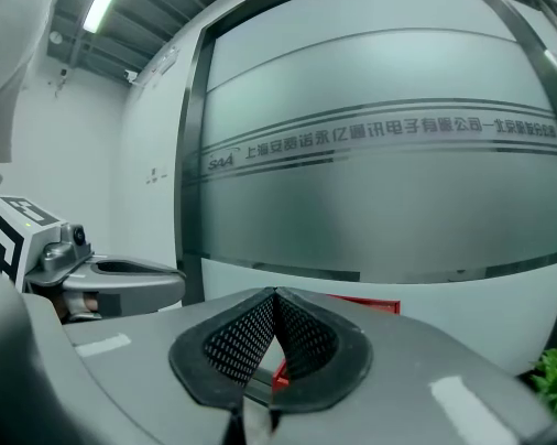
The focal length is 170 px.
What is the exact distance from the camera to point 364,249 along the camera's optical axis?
1.842 ft

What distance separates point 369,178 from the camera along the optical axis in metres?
0.534

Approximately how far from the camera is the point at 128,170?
1.275 metres

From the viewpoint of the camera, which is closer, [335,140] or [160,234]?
[335,140]

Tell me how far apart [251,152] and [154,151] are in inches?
34.34

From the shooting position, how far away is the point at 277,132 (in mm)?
665

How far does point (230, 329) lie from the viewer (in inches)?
2.79

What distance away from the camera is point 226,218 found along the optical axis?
820 millimetres

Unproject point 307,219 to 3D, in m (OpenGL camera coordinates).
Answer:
(0.114, 0.010, -0.643)

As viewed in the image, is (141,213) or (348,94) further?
(141,213)

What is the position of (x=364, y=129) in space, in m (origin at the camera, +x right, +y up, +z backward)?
(0.323, 0.337, -0.518)

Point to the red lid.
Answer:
(364, 304)

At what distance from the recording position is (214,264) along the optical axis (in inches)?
33.95

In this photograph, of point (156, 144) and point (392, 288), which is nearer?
point (392, 288)

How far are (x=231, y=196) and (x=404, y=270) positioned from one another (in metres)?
0.796

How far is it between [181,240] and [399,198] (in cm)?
100.1

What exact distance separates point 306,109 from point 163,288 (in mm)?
748

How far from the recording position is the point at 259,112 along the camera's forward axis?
695 mm
